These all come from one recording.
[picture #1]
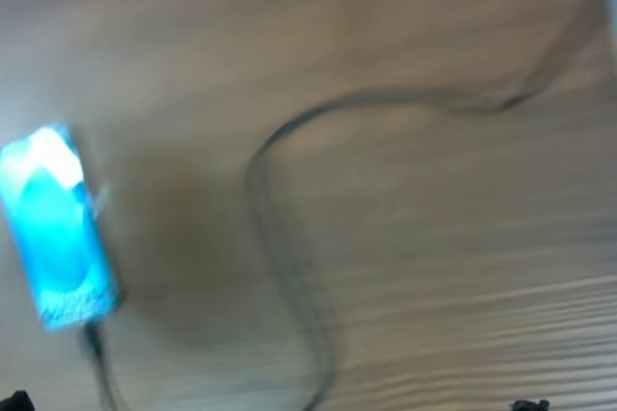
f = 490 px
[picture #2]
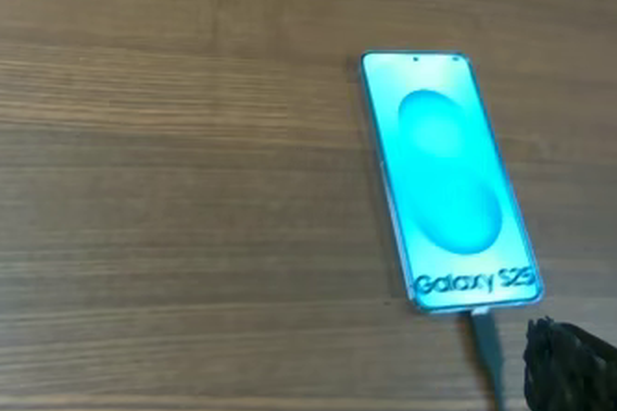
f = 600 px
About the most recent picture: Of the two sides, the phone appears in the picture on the right.
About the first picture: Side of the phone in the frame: left.
